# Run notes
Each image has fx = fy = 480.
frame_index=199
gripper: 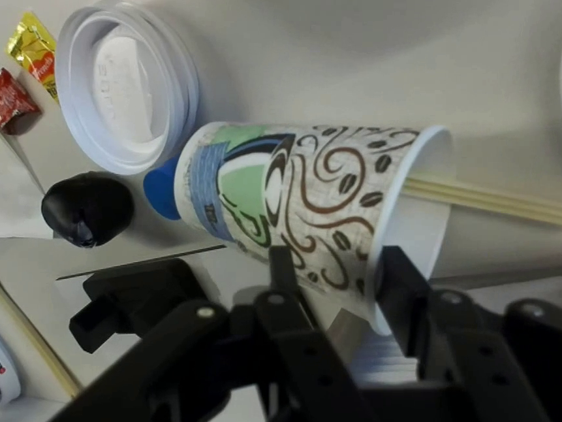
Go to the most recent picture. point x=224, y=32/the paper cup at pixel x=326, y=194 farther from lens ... Point x=224, y=32.
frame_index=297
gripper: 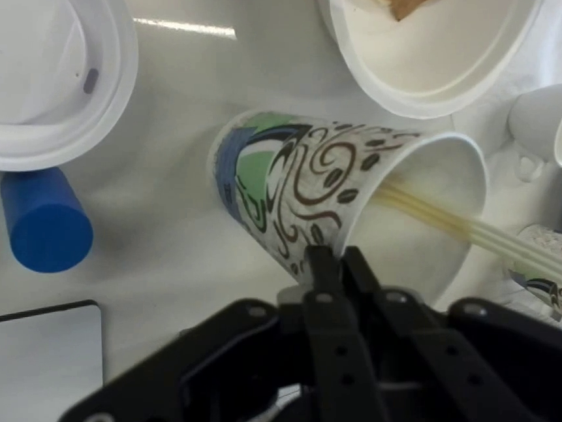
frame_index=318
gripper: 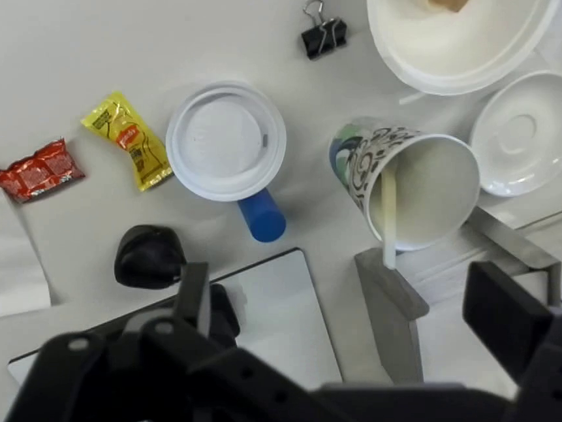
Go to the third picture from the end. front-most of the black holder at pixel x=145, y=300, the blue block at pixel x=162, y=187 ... The blue block.
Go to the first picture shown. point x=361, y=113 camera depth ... 0.24 meters.
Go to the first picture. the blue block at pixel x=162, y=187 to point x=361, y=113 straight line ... 0.12 meters.
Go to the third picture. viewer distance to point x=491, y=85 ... 0.45 meters.
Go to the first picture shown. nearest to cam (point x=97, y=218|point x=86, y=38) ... Point x=86, y=38.
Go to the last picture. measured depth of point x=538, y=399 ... 0.09 meters.
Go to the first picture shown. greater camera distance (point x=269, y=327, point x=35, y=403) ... Point x=35, y=403.
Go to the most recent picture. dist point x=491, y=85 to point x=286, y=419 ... 0.44 meters.
